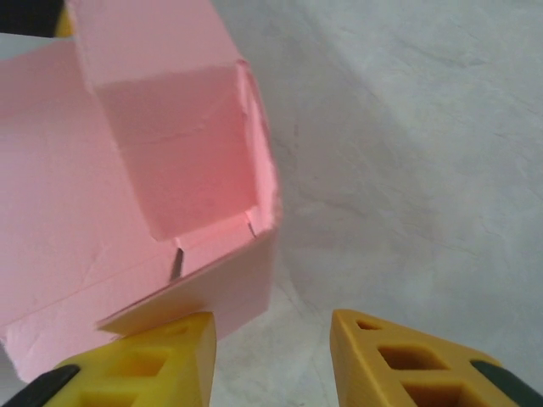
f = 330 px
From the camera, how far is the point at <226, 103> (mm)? About 87 millimeters
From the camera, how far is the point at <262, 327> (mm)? About 173 millimeters
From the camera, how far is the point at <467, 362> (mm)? About 63 millimeters
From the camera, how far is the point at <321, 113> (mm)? About 217 millimeters
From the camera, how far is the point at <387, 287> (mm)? About 178 millimeters
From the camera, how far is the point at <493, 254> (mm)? About 182 millimeters
